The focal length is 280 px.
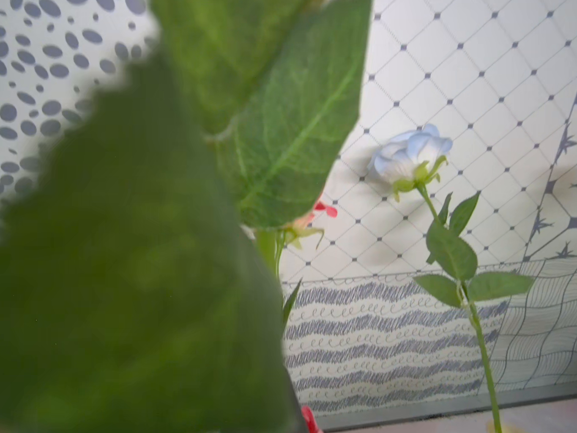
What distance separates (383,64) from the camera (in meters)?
0.341

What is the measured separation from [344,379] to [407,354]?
0.116 metres

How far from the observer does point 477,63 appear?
363mm

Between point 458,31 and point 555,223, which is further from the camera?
point 555,223

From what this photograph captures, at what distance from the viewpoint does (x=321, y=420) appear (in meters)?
0.512

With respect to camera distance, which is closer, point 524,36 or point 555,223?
point 524,36

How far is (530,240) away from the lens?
0.473m

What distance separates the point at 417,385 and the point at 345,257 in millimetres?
309

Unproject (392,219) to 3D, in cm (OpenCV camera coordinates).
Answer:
(14.1, 0.4, 41.3)

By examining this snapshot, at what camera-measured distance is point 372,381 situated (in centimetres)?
51.8

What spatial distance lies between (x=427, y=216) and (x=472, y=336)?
25.2 cm

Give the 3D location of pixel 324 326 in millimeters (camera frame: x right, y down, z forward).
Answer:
(54, 164, 455)

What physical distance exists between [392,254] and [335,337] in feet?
0.508

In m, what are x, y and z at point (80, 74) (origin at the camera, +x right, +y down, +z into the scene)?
(-0.217, -0.138, 0.280)

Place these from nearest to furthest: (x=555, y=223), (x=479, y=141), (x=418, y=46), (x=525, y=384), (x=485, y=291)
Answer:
1. (x=485, y=291)
2. (x=418, y=46)
3. (x=479, y=141)
4. (x=555, y=223)
5. (x=525, y=384)

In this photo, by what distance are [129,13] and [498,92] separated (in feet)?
1.415

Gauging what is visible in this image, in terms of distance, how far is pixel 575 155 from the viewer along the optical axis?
435mm

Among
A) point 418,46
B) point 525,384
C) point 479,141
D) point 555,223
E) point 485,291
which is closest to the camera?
point 485,291

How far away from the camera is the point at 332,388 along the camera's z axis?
19.97 inches

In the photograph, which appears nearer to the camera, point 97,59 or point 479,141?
point 97,59

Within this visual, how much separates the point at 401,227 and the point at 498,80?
0.653 ft

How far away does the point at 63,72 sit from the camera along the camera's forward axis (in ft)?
0.904

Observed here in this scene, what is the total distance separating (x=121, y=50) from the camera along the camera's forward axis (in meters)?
0.282
